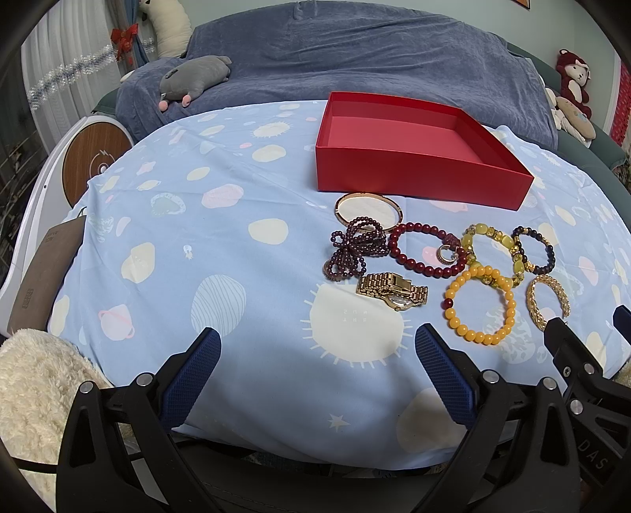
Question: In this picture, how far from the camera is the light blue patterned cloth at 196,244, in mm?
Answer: Maybe 193 mm.

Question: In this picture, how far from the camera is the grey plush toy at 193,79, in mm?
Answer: Maybe 781 mm.

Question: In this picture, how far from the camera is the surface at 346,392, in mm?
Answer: Maybe 118 mm.

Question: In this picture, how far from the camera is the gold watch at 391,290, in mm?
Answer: Maybe 149 mm.

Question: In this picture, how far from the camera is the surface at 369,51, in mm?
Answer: Maybe 883 mm.

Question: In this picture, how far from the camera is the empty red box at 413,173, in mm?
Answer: Maybe 201 mm.

